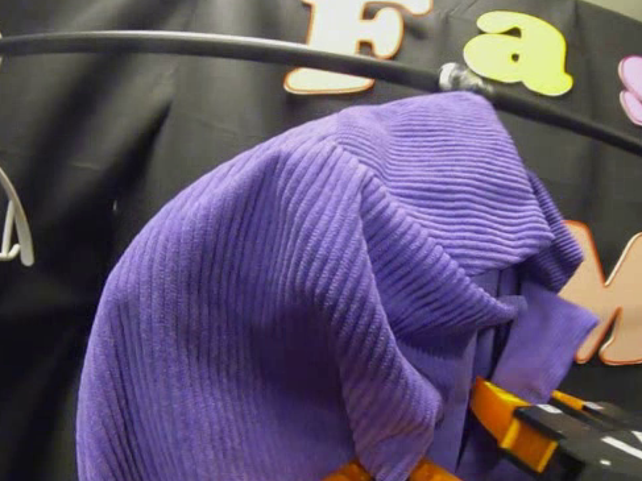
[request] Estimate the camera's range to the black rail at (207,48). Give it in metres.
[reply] 0.233 m
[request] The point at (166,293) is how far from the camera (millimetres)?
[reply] 117 mm
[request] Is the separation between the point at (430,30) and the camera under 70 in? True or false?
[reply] true
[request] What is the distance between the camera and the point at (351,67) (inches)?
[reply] 9.8 in
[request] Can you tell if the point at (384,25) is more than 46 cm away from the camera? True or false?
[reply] true
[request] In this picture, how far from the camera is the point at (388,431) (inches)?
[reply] 4.5 in
